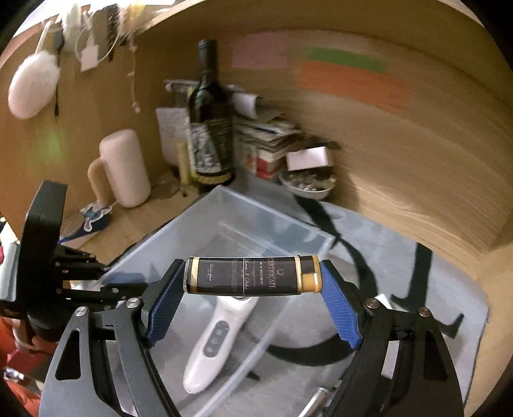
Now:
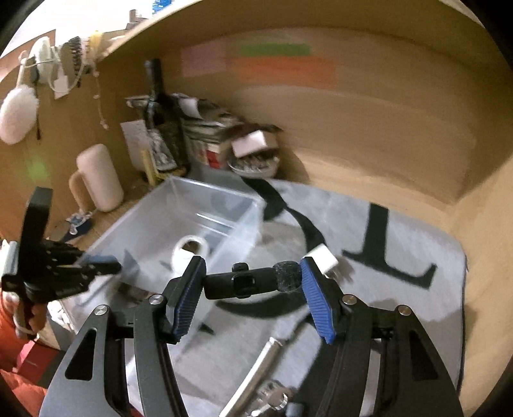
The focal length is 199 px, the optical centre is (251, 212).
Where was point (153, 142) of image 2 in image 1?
[197, 139]
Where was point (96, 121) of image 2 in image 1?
[127, 102]
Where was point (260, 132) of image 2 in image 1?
[321, 148]
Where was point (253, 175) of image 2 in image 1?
[306, 195]
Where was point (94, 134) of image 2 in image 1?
[123, 117]
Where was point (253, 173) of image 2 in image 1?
[307, 192]
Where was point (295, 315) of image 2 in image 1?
[343, 362]
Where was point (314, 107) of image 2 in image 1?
[380, 131]
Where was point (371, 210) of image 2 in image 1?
[418, 251]
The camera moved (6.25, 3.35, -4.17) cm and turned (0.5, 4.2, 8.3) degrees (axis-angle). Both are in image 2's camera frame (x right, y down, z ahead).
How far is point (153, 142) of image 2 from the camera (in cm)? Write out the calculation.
Same point in image 1: (197, 139)
Lens distortion: too large to triangulate
Depth by eye ≈ 32.3 cm
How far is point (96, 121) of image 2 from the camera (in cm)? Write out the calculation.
Same point in image 1: (127, 102)
Lens distortion: too large to triangulate
Depth by eye ≈ 32.5 cm
